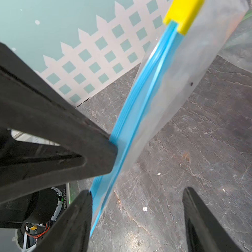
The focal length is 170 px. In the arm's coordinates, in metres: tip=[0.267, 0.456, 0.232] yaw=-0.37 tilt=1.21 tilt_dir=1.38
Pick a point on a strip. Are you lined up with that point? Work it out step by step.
Strip: pixel (133, 107)
Where the gripper would land, going straight down: (199, 240)
Gap right in the image ~ 0.016 m (measured in the arm's xy plane; from this camera angle, the point appears left of the landing spot)
Gap up in the image ~ 0.032 m
Image right, in the arm's axes = (cos(yaw), sin(yaw)) = (cos(-0.37), sin(-0.37)) = (0.932, -0.362)
Image up, in the arm's axes = (-sin(yaw), cos(yaw)) = (0.362, 0.932)
Move = gap right * image right + gap up * image up = 0.016 * (0.932, -0.362) + 0.032 * (0.362, 0.932) = (0.026, 0.024) m
Target = tip + move = (0.267, 0.456) + (0.026, 0.024) = (0.293, 0.480) m
Distance to move = sqrt(0.026**2 + 0.024**2) = 0.035 m
Lined up (within 0.02 m)? 0.035 >= 0.02, so no
